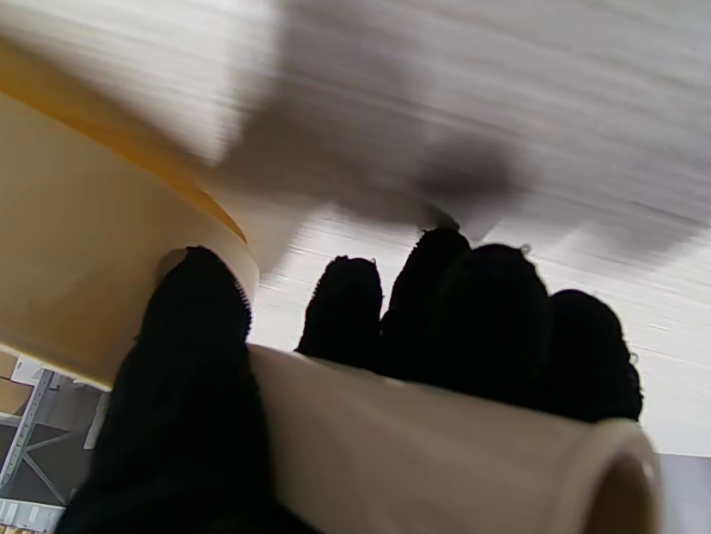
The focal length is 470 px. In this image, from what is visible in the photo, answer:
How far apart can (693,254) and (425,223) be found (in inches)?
2.65

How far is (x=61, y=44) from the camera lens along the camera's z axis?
0.097 meters

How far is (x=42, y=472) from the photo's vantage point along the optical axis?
0.707m

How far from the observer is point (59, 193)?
105mm

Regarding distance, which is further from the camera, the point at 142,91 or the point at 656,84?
the point at 142,91

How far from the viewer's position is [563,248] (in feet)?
0.403

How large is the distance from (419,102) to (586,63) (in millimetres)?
29

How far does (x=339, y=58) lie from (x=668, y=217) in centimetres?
7.7

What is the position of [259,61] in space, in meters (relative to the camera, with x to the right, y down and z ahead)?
(-0.017, -0.037, 0.086)

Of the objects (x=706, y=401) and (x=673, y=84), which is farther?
(x=706, y=401)

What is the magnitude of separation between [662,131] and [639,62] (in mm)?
17

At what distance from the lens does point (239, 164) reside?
125 mm

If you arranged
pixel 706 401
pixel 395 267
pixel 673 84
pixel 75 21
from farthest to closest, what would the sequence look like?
pixel 706 401, pixel 395 267, pixel 75 21, pixel 673 84

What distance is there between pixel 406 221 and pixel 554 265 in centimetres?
4.6

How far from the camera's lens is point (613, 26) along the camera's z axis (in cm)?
6.1

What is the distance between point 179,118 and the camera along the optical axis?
0.111 metres

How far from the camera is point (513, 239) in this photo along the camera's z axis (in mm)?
124

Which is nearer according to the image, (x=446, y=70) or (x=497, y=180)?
(x=446, y=70)

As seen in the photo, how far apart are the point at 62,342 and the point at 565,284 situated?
13.5 cm

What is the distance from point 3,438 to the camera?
0.709m

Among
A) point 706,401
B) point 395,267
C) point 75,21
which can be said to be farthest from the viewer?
point 706,401

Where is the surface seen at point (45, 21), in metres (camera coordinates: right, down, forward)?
(-0.057, -0.045, 0.092)

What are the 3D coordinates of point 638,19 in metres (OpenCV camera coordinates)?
(0.037, -0.033, 0.059)
